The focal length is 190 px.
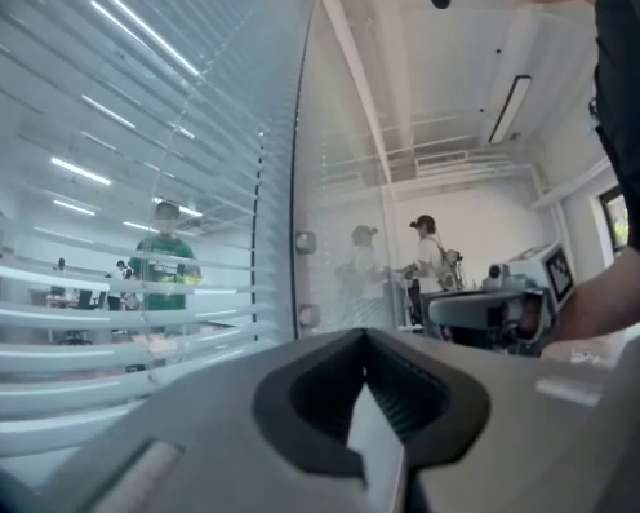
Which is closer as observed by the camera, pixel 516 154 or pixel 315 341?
pixel 315 341

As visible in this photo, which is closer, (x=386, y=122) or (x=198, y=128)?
(x=198, y=128)

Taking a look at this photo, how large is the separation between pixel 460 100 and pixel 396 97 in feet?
3.12

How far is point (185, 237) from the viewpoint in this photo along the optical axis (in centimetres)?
15.7

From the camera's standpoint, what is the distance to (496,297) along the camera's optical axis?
136 millimetres

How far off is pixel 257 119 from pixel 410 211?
335.5 centimetres

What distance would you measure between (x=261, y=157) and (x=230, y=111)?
69 millimetres

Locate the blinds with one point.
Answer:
(128, 229)

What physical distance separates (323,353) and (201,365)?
0.467ft

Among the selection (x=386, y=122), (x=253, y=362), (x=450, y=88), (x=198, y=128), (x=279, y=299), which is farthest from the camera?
(x=386, y=122)

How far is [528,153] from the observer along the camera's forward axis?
76.18 inches

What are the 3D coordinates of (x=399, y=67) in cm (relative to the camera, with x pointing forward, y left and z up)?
(158.6, -87.7, 227.8)

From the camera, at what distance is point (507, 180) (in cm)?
231.2

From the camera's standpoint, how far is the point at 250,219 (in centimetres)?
22.5

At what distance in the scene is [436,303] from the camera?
155mm

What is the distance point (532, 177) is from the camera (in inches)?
79.74

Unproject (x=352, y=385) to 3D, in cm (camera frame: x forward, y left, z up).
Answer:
(9.5, -1.5, -6.9)

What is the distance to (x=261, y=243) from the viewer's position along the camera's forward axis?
9.30 inches
